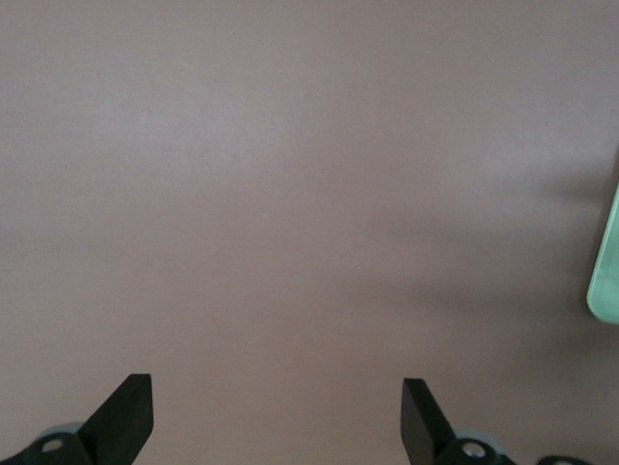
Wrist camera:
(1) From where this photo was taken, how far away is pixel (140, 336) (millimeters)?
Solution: about 622 mm
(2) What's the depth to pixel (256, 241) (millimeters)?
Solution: about 596 mm
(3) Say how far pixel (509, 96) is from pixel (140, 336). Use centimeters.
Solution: about 61.5 cm
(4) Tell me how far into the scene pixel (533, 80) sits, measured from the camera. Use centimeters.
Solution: about 55.8 cm
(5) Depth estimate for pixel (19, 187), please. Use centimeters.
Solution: about 59.6 cm
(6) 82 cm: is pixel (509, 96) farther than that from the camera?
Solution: no
